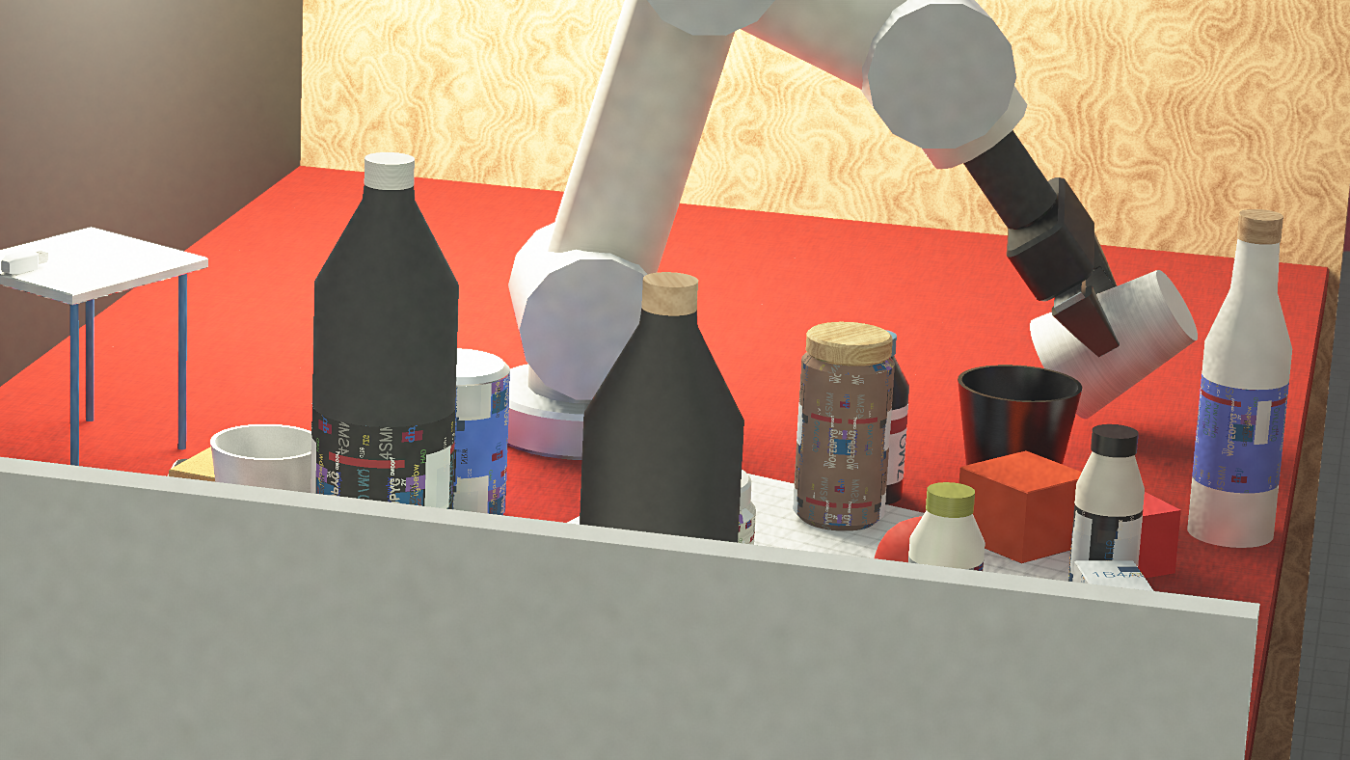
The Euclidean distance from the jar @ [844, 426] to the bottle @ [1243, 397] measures 0.27 m.
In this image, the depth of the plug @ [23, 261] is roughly 2.51 m.
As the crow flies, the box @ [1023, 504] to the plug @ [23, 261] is 0.71 m.
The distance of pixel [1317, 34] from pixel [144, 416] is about 1.13 m.
